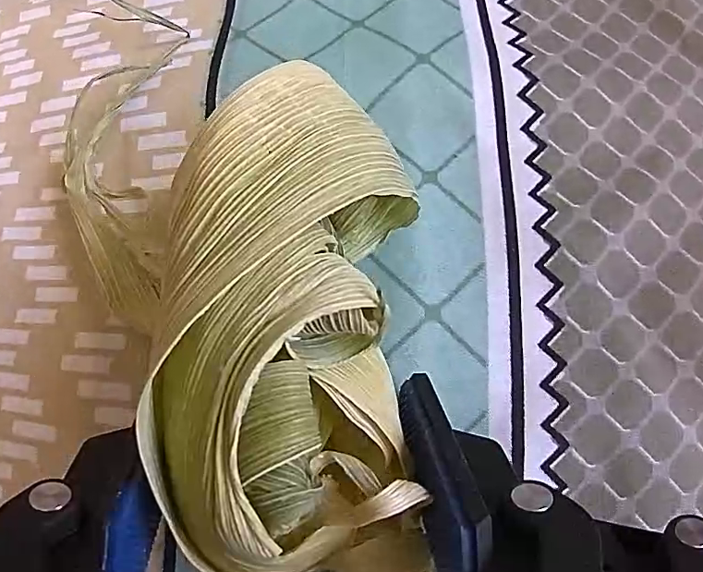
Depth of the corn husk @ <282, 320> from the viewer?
3.5 in

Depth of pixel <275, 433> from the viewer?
3.6 in

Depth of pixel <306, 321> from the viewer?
3.5 in

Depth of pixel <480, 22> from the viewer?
6.2 in

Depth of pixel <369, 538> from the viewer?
3.7 in

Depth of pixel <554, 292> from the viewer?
5.3 in

